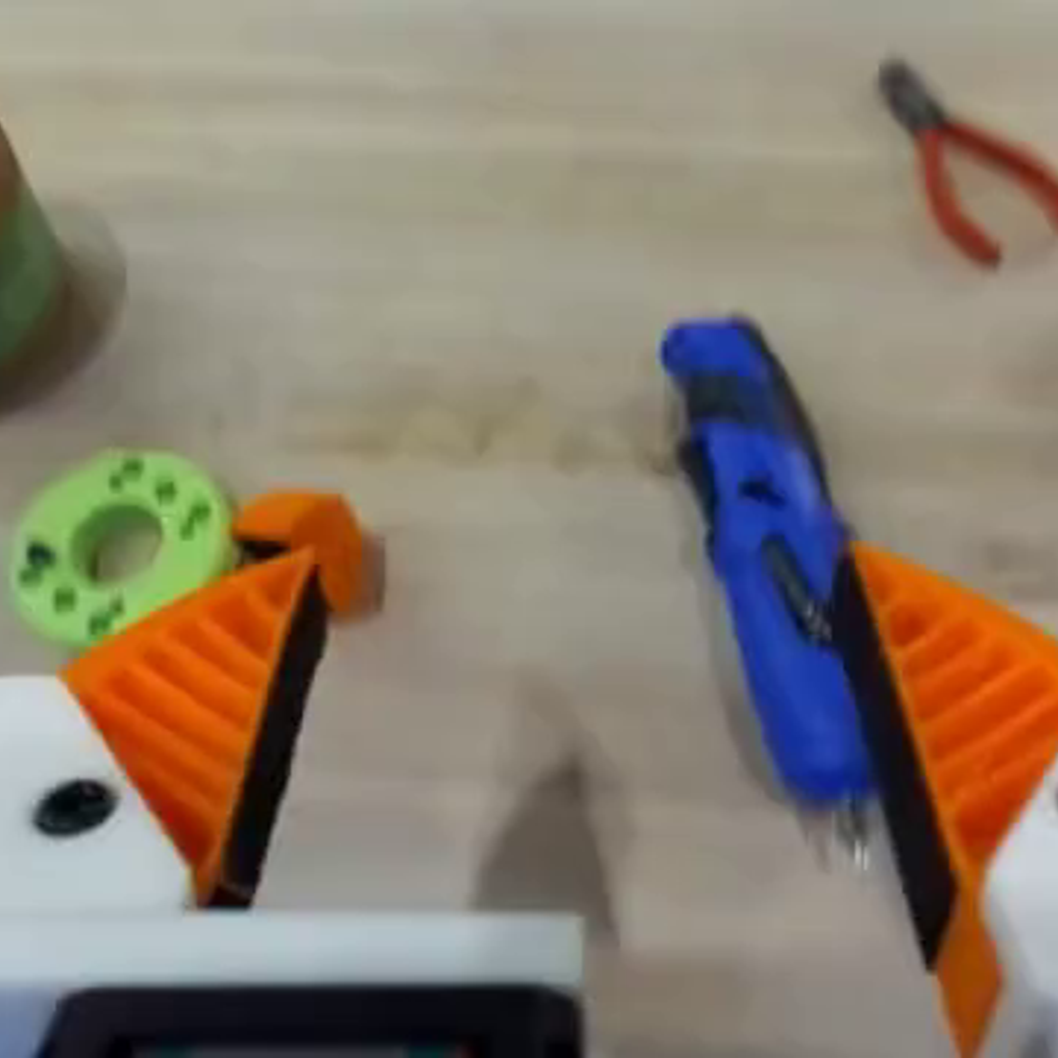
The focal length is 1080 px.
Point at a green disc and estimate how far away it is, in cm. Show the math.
Pixel: (127, 495)
Edge pixels: (12, 593), (215, 487)
Span in pixels = √((215 − 12)² + (593 − 487)²) = 229 px
Actual span ≈ 8.7 cm
Depth = focal length × actual span ÷ span in pixels = 1080 × 8.7 ÷ 229 = 41.0 cm
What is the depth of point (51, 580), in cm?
42.1
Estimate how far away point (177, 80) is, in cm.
57.8
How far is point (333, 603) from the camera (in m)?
0.412
